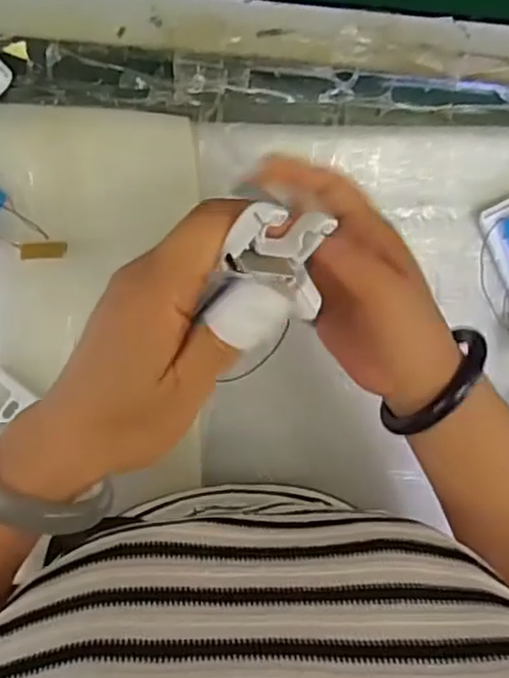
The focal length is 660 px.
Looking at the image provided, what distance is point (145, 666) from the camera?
0.24 meters

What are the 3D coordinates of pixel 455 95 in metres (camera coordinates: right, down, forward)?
(0.147, -0.181, 0.495)

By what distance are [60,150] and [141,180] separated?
0.195 ft

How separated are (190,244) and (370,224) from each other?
5.06 inches

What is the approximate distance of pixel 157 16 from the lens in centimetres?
45.4

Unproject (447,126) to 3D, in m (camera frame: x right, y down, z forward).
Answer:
(0.142, -0.158, 0.498)

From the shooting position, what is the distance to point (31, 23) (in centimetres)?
44.2

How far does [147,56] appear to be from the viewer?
17.86 inches

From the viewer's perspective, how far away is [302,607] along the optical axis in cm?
27.2

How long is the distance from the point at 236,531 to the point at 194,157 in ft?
0.88

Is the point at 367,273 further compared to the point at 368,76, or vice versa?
the point at 368,76

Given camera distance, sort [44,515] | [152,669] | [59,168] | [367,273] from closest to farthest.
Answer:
[152,669]
[44,515]
[367,273]
[59,168]

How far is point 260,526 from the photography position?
12.44 inches

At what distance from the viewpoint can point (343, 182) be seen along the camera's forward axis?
0.35m

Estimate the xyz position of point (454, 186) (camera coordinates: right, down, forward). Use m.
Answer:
(0.148, -0.115, 0.504)

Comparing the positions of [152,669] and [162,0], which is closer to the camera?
[152,669]

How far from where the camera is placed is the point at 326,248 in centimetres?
32.7

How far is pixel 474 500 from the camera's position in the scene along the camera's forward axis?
35.9 centimetres

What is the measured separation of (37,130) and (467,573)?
371 millimetres

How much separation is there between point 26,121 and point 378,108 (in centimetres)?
25.4

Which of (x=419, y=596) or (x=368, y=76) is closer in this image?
(x=419, y=596)

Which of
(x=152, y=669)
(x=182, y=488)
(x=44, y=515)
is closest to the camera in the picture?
(x=152, y=669)

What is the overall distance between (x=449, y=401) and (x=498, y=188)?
23.8 cm
